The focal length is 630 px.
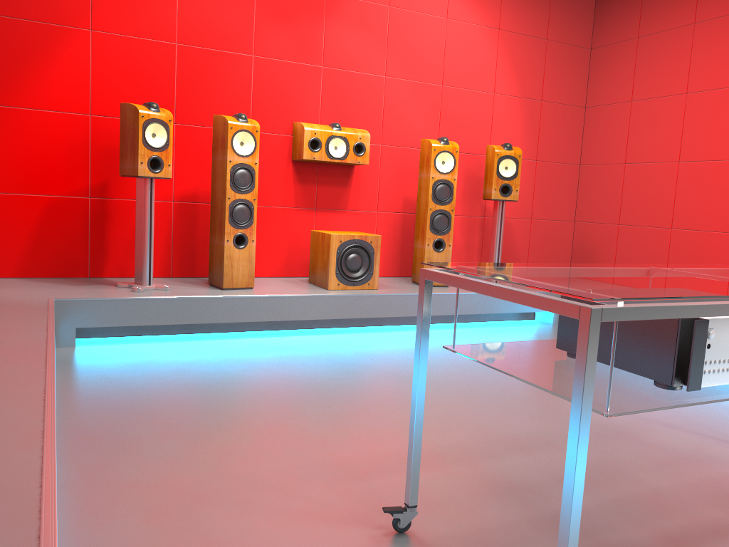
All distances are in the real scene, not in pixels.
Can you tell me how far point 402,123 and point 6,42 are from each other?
2.62 meters

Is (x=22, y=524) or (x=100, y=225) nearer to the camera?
(x=22, y=524)

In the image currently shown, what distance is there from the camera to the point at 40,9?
366 cm

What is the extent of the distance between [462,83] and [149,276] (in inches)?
112

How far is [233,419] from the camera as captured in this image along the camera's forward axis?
2337mm

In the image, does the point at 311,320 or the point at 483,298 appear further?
the point at 483,298

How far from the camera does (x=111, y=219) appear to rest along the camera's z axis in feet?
13.0

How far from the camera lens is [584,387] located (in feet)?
3.49

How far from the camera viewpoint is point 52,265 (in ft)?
12.7

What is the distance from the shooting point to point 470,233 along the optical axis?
17.0 feet

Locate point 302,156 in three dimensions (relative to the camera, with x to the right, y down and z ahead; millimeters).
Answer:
(-413, -786, 4236)

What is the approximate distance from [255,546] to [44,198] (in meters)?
3.04

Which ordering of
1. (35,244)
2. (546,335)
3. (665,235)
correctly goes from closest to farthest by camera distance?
1. (35,244)
2. (546,335)
3. (665,235)

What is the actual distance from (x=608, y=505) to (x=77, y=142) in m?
3.49

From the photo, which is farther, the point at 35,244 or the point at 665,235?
the point at 665,235

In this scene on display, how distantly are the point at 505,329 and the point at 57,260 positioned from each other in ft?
9.64

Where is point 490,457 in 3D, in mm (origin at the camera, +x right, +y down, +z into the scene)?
(423, 617, 2116)

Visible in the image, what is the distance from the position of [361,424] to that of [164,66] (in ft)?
9.12

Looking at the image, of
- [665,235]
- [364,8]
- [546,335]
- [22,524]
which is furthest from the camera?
[665,235]

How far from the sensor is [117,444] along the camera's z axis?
205 cm

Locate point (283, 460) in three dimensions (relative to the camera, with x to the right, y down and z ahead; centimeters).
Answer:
(-26, 59, 200)

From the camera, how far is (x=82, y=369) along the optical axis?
9.38 feet

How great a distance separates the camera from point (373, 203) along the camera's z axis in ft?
15.6
